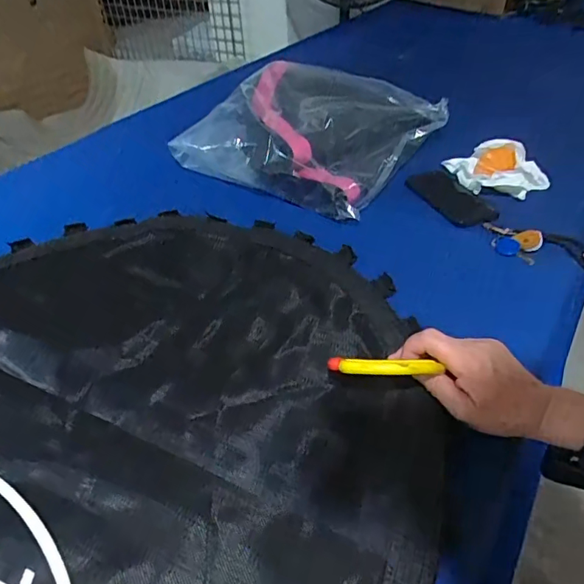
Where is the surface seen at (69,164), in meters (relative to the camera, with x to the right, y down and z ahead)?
(-0.430, -0.246, 0.934)

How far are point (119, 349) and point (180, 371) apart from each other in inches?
3.54

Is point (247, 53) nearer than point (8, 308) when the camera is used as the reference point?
No

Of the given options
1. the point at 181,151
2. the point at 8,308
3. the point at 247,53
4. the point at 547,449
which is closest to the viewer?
the point at 547,449

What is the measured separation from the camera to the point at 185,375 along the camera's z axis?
0.543 meters

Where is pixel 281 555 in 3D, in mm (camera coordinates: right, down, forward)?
(-9, 217, 398)

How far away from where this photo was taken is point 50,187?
0.935 metres

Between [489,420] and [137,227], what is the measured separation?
0.577 meters

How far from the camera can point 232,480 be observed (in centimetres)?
45.0

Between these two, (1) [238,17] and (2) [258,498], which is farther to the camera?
(1) [238,17]

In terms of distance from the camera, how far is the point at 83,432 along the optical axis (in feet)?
1.627

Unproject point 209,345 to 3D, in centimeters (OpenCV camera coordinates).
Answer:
(-9.8, 6.3, 57.5)

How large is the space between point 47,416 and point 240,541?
0.253 m

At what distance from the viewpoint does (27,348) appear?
608 mm

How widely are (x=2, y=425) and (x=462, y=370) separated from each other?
0.470 metres

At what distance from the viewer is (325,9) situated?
201.5cm

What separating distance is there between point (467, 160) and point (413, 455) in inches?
22.44

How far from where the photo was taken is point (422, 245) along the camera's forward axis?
696 mm

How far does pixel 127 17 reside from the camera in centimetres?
229.2

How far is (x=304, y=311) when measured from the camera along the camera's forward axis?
622mm

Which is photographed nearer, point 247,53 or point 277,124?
point 277,124

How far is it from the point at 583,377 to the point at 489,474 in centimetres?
112.8

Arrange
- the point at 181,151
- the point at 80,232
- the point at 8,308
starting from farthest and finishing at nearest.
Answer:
the point at 181,151 → the point at 80,232 → the point at 8,308
